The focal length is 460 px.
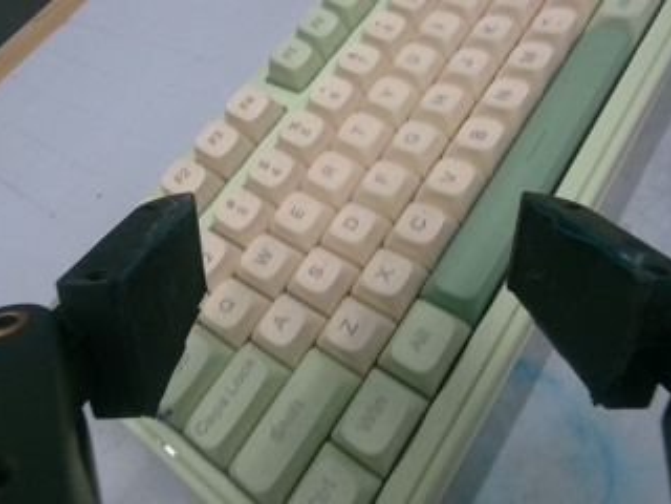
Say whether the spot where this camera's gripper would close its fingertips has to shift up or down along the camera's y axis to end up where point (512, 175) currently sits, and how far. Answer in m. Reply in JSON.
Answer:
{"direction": "up", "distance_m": 0.019}

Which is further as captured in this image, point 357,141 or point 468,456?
point 357,141

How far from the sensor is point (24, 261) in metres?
0.224

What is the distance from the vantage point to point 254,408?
0.127 metres

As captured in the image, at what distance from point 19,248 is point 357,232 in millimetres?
189

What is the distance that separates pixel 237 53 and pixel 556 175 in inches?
7.59

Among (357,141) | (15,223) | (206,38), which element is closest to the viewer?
(357,141)

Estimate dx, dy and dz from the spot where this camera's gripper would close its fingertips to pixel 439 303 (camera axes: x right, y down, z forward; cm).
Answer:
(2.5, 1.9, 2.1)

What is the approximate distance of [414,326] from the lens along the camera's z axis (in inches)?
4.94

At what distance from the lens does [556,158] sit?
13.8 cm

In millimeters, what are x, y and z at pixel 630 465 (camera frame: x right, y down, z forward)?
(79, 57, 121)

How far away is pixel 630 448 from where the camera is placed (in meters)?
0.123

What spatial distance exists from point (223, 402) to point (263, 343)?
20 millimetres

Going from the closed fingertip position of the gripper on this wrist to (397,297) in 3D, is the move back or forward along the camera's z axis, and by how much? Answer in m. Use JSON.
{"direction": "forward", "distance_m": 0.022}

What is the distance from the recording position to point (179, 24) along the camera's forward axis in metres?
0.292

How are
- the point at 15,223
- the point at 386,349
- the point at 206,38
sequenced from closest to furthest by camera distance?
1. the point at 386,349
2. the point at 15,223
3. the point at 206,38

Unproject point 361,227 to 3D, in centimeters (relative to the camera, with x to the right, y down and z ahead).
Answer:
(0.8, -0.8, 14.3)

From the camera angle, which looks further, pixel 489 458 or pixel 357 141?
pixel 357 141

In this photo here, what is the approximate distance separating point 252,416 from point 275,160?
3.36 inches

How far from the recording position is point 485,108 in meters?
0.154

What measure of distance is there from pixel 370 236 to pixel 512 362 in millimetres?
56

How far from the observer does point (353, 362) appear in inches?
4.96

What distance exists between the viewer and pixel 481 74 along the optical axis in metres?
0.161

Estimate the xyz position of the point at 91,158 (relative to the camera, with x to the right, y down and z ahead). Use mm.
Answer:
(-135, -52, 250)

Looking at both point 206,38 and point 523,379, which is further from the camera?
point 206,38

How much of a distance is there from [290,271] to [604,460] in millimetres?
104

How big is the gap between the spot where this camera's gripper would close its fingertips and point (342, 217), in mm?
40
